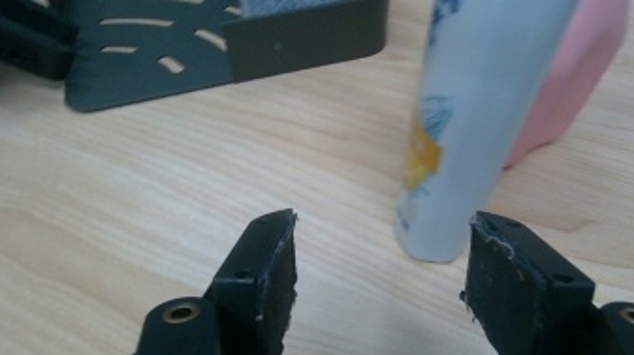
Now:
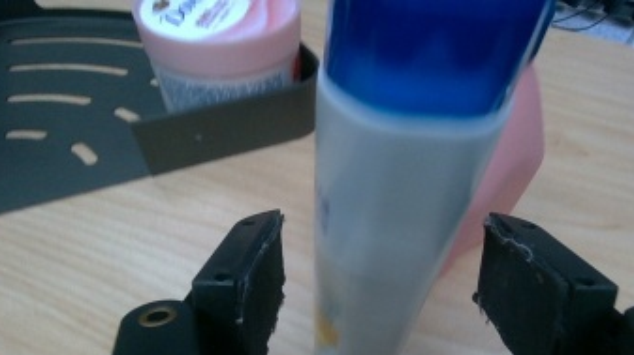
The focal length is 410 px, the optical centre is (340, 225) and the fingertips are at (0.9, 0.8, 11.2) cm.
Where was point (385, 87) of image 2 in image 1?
out of view
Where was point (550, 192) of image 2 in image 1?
[616, 105]
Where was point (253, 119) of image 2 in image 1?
[328, 29]
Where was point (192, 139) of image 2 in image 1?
[272, 48]
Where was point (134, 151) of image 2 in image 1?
[216, 63]
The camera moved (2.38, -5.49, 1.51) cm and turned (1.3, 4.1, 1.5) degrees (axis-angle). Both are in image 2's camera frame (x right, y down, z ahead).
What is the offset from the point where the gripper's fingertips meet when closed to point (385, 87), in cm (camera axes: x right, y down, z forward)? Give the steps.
In image 1: out of view, so can't triangulate
Depth ≈ 6.3 cm
Right of the camera = (x - centre x) * depth / focal length = (385 - 340) * 6.3 / 410 = 0.7 cm
Down from the camera = (y - centre y) * depth / focal length = (87 - 225) * 6.3 / 410 = -2.1 cm
From the fingertips = (right, down, depth) - fingertips = (0.7, -2.1, 6.3) - (0.9, 0.8, 11.2) = (-0.2, -2.9, -4.9) cm
Between the fingers? no
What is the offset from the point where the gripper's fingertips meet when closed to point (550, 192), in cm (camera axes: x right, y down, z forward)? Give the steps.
In image 1: (616, 105)
Lens distortion: small
With the camera's turn undone = (616, 105) rotated by (-1.3, -4.1, -1.5) degrees = (571, 114)
Parallax in y = 114 - 192 = -78 px
Pixels from centre = 114 - 225 = -111 px
Depth = (focal length * move down - pixels from centre * move ahead) / parallax = (410 * (-5.49) - (-111) * 1.51) / (-78) = (-2250.9 - (-167.61)) / (-78) = -2083.29 / (-78) = 26.7 cm
Right of the camera = (x - centre x) * depth / focal length = (550 - 340) * 26.7 / 410 = 13.7 cm
Down from the camera = (y - centre y) * depth / focal length = (192 - 225) * 26.7 / 410 = -2.1 cm
From the fingertips = (right, down, depth) - fingertips = (13.7, -2.1, 26.7) - (0.9, 0.8, 11.2) = (12.8, -2.9, 15.5) cm
Between the fingers? no
